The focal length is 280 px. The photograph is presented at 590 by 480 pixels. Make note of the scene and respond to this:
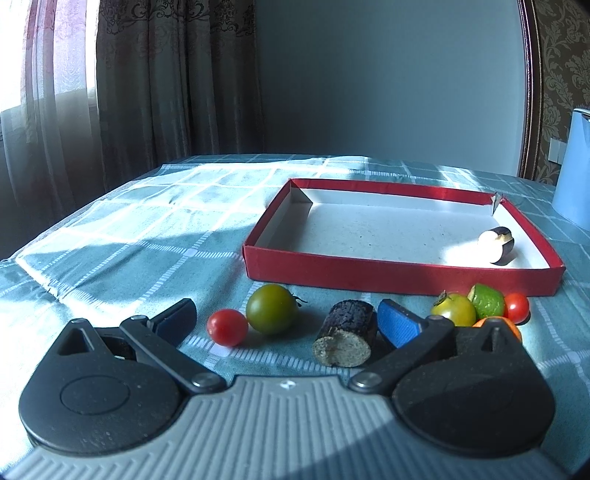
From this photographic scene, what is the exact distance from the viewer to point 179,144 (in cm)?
90.3

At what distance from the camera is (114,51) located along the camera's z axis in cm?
65.9

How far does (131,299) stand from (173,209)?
203 millimetres

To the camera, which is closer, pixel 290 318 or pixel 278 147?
pixel 290 318

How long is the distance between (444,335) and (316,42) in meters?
1.318

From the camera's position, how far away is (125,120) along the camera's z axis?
77.9cm

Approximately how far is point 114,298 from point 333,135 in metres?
1.177

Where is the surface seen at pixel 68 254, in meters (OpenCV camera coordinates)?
(-0.287, 0.027, 0.276)

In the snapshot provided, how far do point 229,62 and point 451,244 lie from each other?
1206 mm

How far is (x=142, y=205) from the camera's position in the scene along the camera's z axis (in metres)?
0.406

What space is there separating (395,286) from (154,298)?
201 mm

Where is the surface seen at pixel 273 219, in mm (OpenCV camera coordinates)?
(-15, -16, 307)

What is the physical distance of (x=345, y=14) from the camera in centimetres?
91.1

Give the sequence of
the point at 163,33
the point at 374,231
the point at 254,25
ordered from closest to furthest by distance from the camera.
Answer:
the point at 374,231, the point at 163,33, the point at 254,25

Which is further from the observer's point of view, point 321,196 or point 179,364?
point 321,196

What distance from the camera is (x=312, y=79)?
1.124 m

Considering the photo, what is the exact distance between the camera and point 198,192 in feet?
1.448

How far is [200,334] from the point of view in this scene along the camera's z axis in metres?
0.180

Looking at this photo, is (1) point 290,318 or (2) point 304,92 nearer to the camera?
(1) point 290,318

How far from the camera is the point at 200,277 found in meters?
0.241

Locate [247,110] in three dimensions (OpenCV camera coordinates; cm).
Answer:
(-19.9, -61.2, 126.6)

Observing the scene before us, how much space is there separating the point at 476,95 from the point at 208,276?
1.171 m

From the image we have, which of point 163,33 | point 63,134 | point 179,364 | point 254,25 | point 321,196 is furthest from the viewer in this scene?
point 254,25
